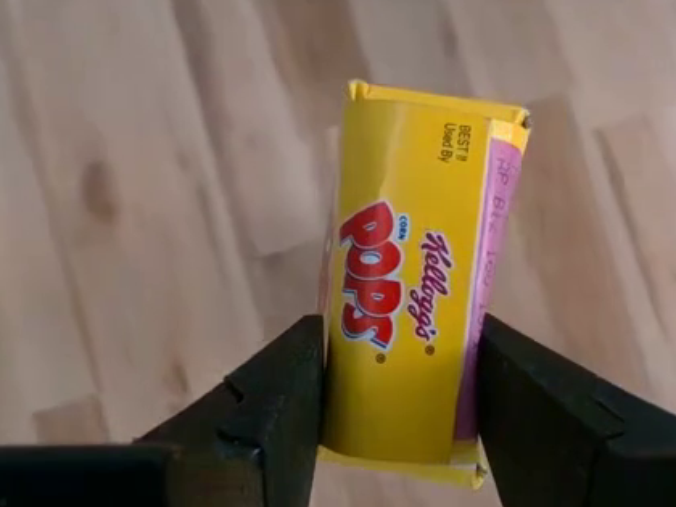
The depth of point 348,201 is 3.8 inches.
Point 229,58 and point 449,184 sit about 8.1 inches from each other.
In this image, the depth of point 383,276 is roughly 3.6 inches.
